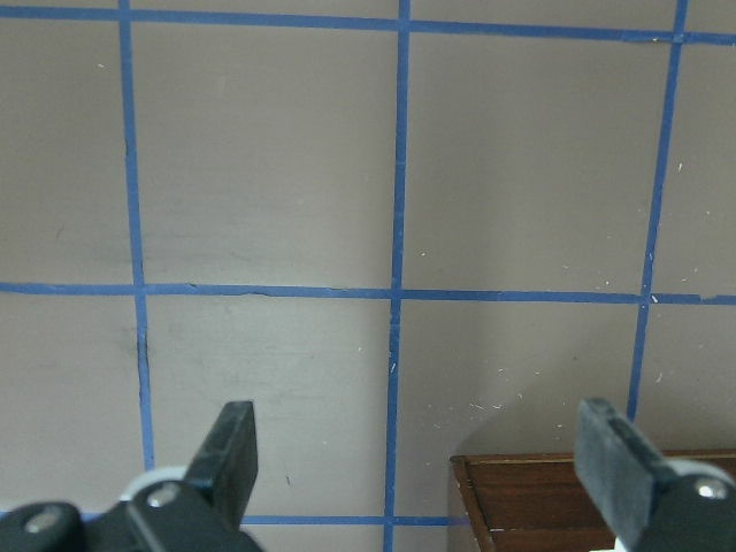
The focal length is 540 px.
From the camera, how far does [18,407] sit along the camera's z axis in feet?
1.674

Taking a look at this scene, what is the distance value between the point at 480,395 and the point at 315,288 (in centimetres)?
19.0

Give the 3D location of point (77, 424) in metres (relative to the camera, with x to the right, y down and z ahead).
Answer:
(-0.288, 0.144, 0.515)

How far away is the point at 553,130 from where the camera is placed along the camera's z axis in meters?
0.481

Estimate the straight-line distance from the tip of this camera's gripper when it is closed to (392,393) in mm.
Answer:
368

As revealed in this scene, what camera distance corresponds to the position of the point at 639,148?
0.486 m

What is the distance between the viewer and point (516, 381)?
520 mm

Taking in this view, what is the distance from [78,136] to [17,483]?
343 mm

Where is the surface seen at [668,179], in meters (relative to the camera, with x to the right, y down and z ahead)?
(0.267, -0.087, 0.491)

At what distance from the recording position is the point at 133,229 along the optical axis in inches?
19.08

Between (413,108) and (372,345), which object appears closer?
(413,108)

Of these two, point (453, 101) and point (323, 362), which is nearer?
point (453, 101)

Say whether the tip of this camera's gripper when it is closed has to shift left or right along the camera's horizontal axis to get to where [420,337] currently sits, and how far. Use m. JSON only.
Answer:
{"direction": "right", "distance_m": 0.030}

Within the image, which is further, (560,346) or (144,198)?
(560,346)

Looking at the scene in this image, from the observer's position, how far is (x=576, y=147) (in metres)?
0.484

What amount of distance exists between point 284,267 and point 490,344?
20.7 centimetres

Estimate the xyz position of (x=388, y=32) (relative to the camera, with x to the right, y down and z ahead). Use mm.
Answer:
(10, -208, 462)

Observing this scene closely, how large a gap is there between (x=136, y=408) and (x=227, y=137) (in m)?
0.271

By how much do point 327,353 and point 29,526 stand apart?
42.2cm

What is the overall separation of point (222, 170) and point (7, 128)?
0.617ft

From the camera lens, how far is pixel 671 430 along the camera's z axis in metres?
0.534

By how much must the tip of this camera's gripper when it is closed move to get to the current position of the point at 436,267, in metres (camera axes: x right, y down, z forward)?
(0.044, -0.046, 0.340)

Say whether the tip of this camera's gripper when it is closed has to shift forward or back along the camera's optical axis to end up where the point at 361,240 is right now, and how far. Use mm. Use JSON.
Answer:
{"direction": "forward", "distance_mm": 333}

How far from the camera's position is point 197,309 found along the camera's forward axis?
499 millimetres

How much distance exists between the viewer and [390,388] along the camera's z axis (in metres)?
0.518
